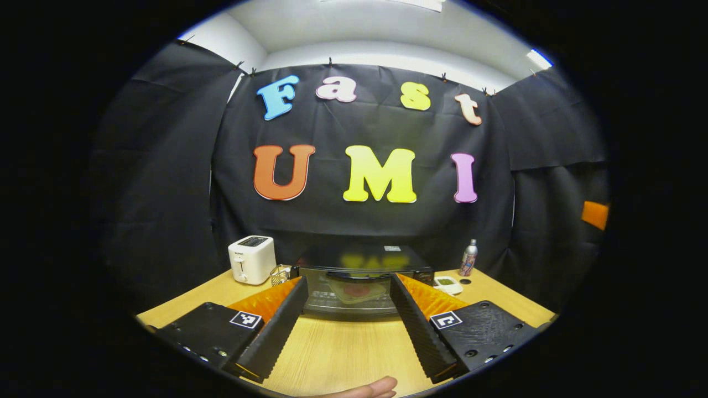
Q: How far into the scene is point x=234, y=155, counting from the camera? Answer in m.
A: 0.705 m
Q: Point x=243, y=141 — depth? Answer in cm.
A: 71.6 cm
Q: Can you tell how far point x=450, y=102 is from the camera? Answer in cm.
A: 75.0 cm
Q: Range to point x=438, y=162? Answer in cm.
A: 75.9 cm
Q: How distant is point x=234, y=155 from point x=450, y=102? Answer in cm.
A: 122.0 cm
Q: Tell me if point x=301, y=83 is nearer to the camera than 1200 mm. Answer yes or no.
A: Yes
